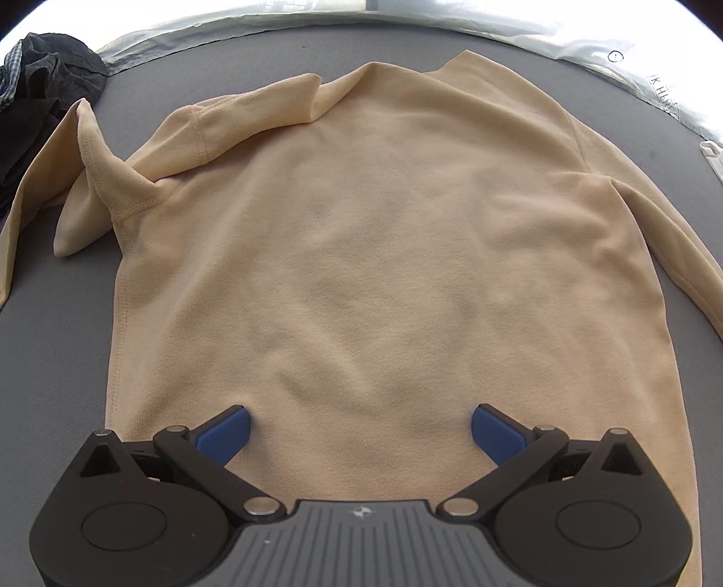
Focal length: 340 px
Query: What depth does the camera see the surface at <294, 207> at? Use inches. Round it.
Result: 7 inches
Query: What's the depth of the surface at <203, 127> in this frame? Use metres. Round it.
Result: 0.17 metres
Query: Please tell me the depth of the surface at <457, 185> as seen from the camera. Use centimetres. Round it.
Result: 19 centimetres
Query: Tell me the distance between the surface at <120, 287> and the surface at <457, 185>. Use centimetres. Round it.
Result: 22 centimetres
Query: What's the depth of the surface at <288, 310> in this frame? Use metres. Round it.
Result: 0.17 metres
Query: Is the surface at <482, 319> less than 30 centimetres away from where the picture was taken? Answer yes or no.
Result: yes
